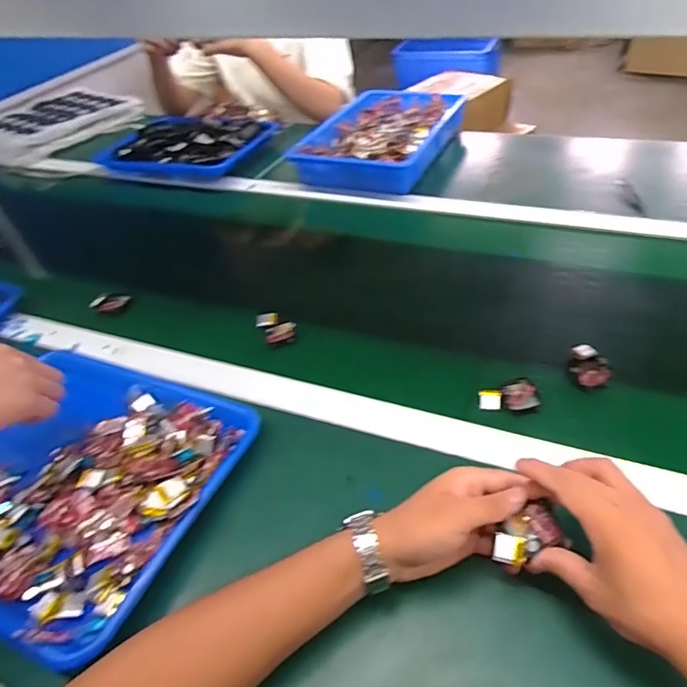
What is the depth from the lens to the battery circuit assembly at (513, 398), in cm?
54.5
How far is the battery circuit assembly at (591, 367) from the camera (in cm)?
56.0
